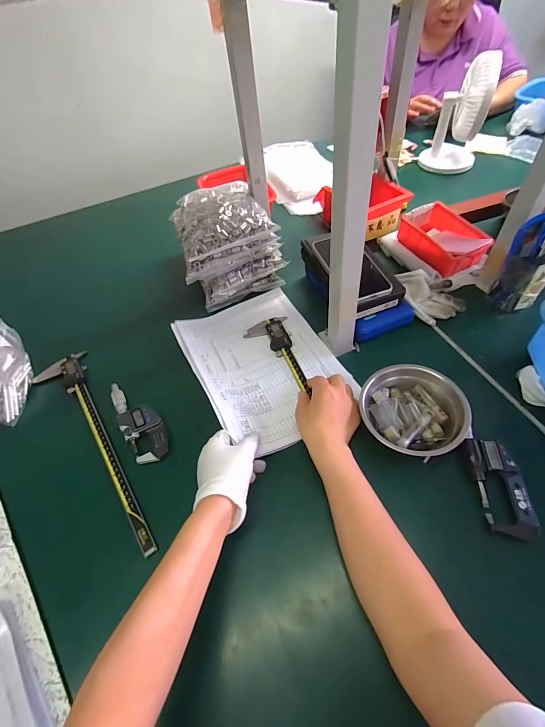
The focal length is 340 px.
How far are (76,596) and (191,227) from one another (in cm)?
53.9

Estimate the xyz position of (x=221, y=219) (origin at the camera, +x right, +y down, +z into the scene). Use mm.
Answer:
(-85, -238, 567)

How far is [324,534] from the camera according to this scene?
40.5 cm

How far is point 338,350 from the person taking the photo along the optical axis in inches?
21.07

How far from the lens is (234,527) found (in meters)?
0.364

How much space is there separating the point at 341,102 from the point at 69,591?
576mm

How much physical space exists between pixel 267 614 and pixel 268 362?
0.330m

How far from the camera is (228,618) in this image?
1.189 feet

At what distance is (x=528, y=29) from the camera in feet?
3.833

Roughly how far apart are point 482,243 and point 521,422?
0.995 feet

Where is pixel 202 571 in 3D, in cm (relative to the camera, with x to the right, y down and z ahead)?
(-6.5, 19.4, 31.7)

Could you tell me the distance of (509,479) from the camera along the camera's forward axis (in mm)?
393

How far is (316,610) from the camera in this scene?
356 millimetres

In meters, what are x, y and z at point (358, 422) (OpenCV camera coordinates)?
(0.111, 0.075, 0.438)

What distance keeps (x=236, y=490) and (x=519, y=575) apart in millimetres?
302

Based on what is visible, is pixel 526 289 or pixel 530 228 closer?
pixel 530 228

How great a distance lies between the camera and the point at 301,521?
42.1 cm

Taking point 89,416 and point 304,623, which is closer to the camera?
point 304,623

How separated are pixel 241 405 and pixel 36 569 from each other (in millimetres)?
312

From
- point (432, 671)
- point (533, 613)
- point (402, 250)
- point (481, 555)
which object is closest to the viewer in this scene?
point (432, 671)

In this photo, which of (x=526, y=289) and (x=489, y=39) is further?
(x=489, y=39)

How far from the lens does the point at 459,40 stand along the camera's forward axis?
3.138 feet

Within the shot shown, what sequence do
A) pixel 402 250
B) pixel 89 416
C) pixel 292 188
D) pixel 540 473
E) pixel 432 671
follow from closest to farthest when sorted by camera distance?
pixel 432 671 < pixel 540 473 < pixel 89 416 < pixel 402 250 < pixel 292 188
